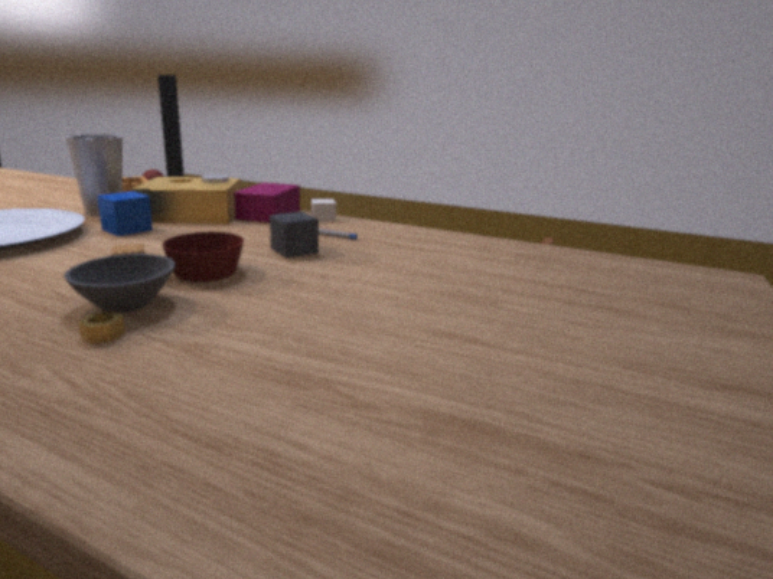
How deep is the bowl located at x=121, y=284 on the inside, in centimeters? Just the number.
2.8
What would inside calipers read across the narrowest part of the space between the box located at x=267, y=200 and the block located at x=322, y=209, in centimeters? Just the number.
3.2
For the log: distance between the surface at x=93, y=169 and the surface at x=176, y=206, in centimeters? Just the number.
12.6
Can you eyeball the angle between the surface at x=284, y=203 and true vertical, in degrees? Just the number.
0
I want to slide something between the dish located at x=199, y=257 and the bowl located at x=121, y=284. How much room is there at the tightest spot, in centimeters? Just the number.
1.5
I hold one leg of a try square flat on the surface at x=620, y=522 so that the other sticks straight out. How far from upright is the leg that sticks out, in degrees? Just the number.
0
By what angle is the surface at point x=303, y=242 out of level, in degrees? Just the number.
90
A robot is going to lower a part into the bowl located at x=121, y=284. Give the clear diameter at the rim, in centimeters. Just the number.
7.6
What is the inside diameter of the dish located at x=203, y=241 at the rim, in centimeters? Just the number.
7.4
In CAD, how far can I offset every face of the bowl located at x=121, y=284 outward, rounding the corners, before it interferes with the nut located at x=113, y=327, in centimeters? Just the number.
1.2
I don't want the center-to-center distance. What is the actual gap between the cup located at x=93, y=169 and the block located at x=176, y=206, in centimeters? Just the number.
3.6
